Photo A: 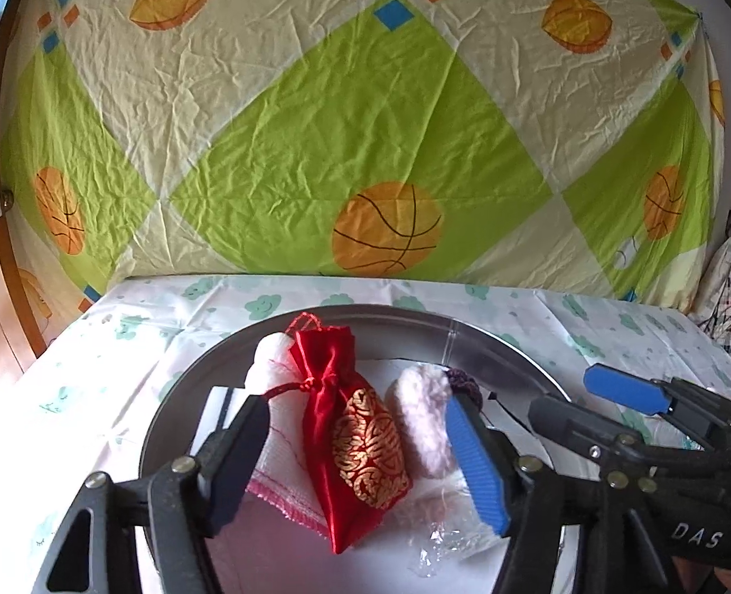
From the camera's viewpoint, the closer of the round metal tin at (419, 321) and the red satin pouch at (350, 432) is the red satin pouch.
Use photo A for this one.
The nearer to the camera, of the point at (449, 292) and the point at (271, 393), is the point at (271, 393).
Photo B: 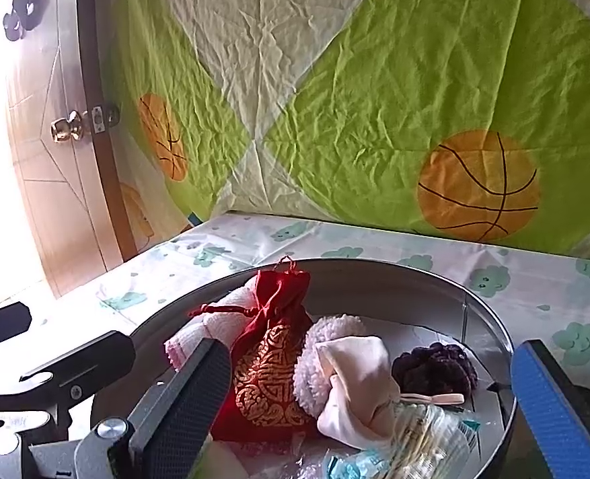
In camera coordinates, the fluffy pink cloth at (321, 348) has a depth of 21.0 centimetres.
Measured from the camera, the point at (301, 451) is 22.4 centimetres away.
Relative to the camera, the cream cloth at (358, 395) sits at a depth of 18.6 centimetres.
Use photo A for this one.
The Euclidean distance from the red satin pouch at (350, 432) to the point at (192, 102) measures 41.1 centimetres.
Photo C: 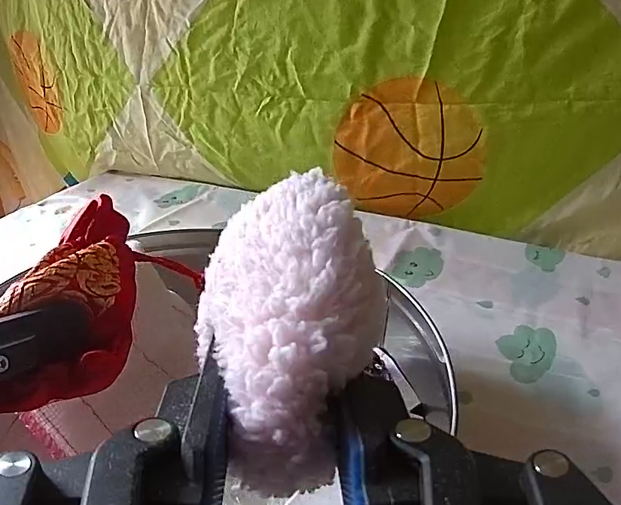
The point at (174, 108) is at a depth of 49.7 centimetres.
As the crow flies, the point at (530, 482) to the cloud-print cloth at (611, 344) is 28.5 centimetres.
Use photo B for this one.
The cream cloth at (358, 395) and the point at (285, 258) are 35.0 centimetres apart.
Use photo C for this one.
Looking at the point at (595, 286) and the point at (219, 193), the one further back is the point at (219, 193).
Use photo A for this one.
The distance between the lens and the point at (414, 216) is 41.0 centimetres.
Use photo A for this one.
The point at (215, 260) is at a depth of 43.6 centimetres.
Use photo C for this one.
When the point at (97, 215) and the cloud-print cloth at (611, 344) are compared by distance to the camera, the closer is the point at (97, 215).
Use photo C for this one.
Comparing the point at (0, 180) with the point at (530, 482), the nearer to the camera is the point at (530, 482).
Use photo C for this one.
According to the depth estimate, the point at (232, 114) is 47.0 centimetres from the camera.
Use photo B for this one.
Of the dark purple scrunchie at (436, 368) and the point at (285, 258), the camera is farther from the point at (285, 258).
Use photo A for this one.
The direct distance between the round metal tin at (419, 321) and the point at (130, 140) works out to 44.3 centimetres.
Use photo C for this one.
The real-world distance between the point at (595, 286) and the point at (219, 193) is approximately 41.4 centimetres.
